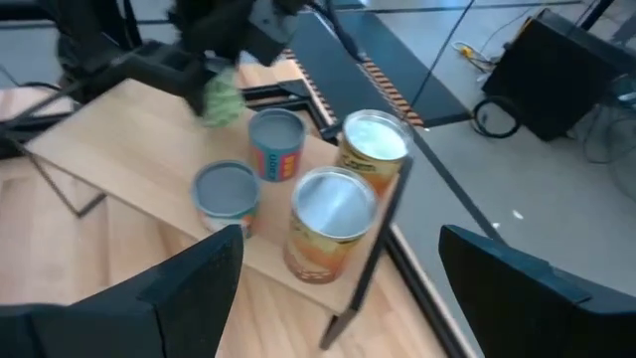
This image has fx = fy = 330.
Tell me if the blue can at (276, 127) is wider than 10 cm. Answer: No
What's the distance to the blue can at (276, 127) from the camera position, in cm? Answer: 36.3 cm or so.
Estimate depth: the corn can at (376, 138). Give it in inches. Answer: 12.4 in from the camera.
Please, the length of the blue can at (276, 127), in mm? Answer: My estimate is 83 mm.
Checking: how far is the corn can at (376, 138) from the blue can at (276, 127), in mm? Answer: I get 114 mm.
